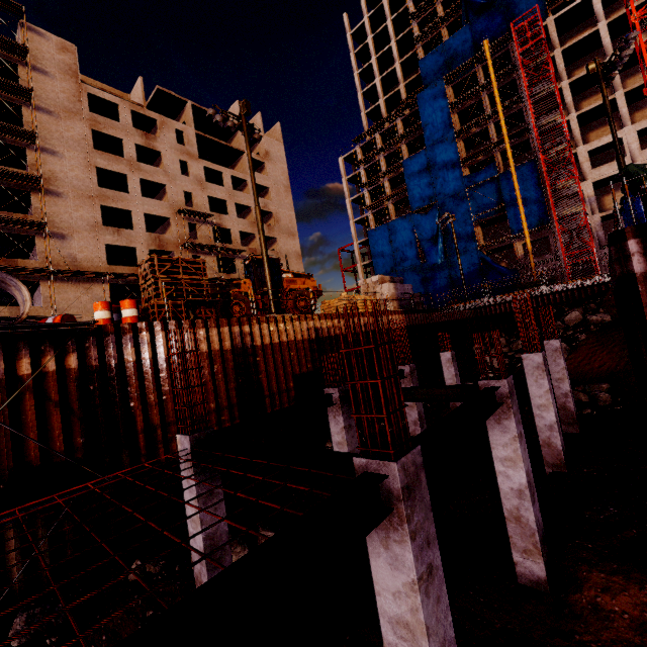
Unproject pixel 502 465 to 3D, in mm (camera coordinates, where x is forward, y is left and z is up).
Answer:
(7434, -4123, -3264)

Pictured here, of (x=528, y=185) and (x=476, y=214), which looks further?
(x=476, y=214)

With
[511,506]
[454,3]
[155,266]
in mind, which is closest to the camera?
[511,506]

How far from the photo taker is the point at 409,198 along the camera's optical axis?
48500 mm

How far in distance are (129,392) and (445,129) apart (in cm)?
5036

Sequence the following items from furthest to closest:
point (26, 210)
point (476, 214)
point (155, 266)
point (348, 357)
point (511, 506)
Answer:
point (476, 214), point (26, 210), point (348, 357), point (155, 266), point (511, 506)

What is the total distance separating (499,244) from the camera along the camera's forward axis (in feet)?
151

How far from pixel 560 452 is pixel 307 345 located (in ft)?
35.3

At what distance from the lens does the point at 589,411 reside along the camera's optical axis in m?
17.1

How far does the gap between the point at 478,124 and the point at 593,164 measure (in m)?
16.2

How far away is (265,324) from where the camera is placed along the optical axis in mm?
14484

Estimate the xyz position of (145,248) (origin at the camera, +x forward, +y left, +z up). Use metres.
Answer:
(34.50, 19.03, 8.03)

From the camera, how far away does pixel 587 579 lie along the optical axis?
6742mm

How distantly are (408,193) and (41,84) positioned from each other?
4330cm

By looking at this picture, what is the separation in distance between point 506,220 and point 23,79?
183 ft

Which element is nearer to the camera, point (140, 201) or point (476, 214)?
point (140, 201)

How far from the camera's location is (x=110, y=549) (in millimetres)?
3301

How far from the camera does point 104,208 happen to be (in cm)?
3388

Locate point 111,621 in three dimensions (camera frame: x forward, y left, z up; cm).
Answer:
(685, 449, -631)

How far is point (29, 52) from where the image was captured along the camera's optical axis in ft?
98.1

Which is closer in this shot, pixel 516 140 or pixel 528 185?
pixel 528 185

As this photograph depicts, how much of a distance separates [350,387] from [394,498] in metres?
1.31

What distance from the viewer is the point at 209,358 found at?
12312mm
